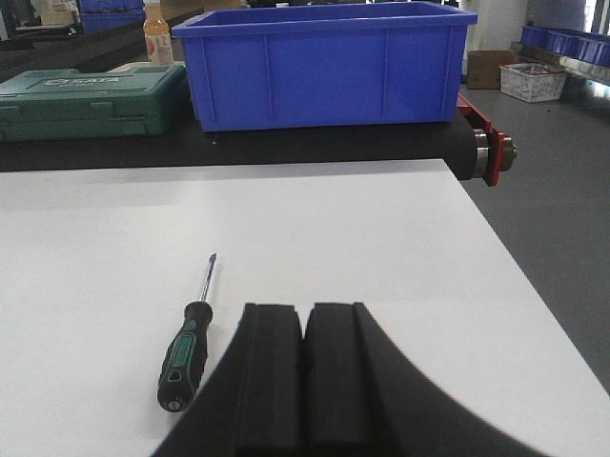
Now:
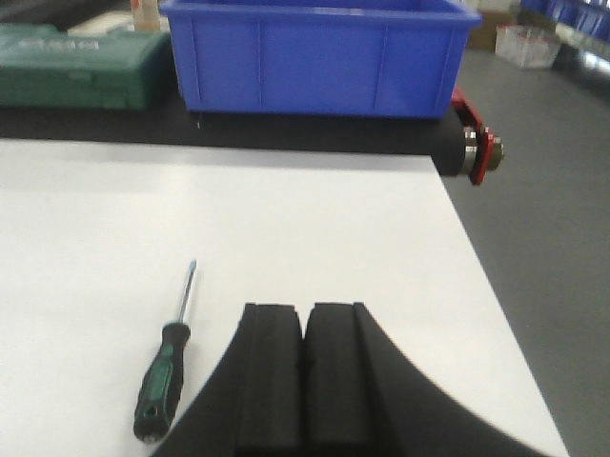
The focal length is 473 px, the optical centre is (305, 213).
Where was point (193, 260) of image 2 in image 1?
[214, 253]
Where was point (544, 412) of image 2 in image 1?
[583, 370]
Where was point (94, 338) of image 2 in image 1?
[117, 325]
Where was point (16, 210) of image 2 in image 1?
[41, 225]
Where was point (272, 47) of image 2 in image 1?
[280, 64]
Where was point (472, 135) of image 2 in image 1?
[482, 136]
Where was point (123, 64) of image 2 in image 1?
[141, 91]
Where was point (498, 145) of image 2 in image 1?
[510, 143]
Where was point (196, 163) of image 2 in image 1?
[213, 177]
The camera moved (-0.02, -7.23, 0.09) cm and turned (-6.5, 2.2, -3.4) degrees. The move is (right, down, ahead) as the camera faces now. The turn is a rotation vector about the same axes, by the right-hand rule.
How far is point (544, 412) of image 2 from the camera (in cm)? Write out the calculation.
Match in image 1: (583, 370)
Lens distortion: small
With the camera's turn undone = (583, 370) rotated by (6.5, -2.2, 3.4) degrees = (543, 324)
Shift in y = 324 − 412 = -88 px
Pixels from centre = 324 − 213 = 111 px
Depth = (focal length × move down − pixels from centre × move ahead) / shift = (473 × (-7.23) − 111 × 0.09) / (-88) = (-3419.79 − 9.99) / (-88) = -3429.78 / (-88) = 39.0 cm
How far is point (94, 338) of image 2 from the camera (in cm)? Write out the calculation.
Match in image 1: (117, 325)
Lens distortion: small
With the camera's turn undone = (117, 325) rotated by (6.5, -2.2, 3.4) degrees = (95, 259)
Shift in y = 259 − 338 = -79 px
Pixels from centre = 259 − 213 = 46 px
Depth = (focal length × move down − pixels from centre × move ahead) / shift = (473 × (-7.23) − 46 × 0.09) / (-79) = (-3419.79 − 4.14) / (-79) = -3423.93 / (-79) = 43.3 cm
